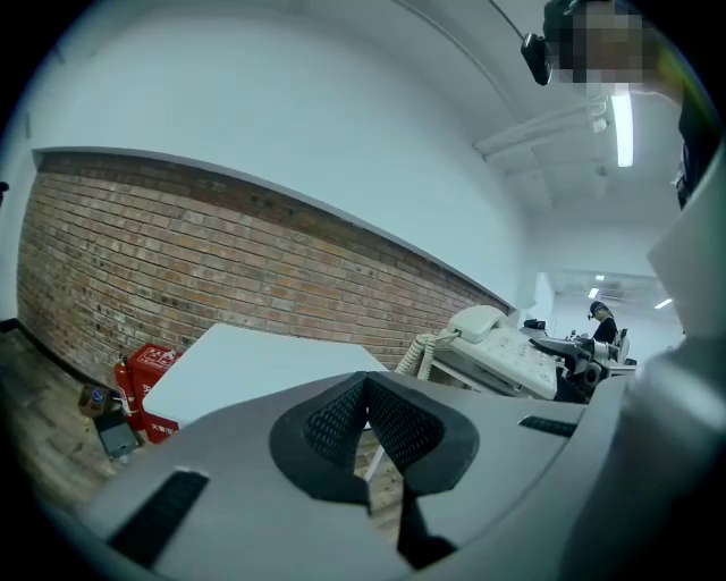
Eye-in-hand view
What is the direct line distance between point (339, 369) and point (473, 232), in centimeters? The vector from point (339, 369) to point (473, 232) has a length of 139.8 centimeters.
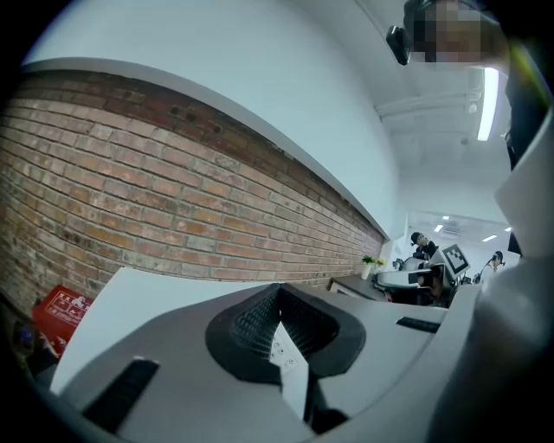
What is the direct line distance between point (236, 264) and point (337, 286), in centimeters? The vector from point (236, 264) to point (337, 286) has a length of 92.9 centimeters.
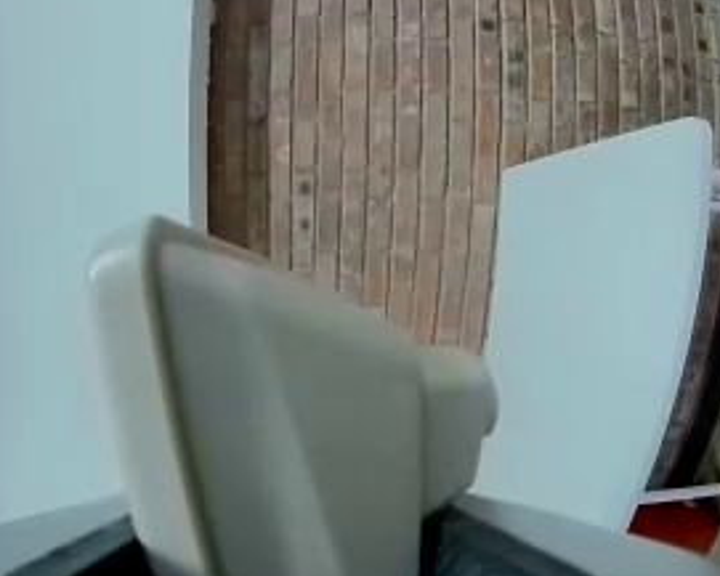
What is the direct line distance between point (349, 86) and point (641, 54), in centimeters? The vector from point (349, 86) to point (641, 54) has a length of 69.4 centimeters.
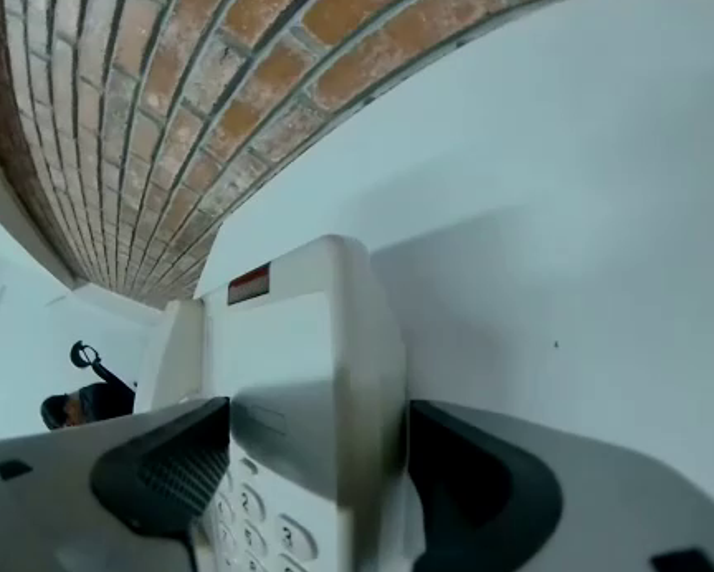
What is the direct line distance between point (217, 136) and point (328, 181), in centimeters? The vector from point (217, 136) to point (328, 181) has a length of 20.1 centimeters.
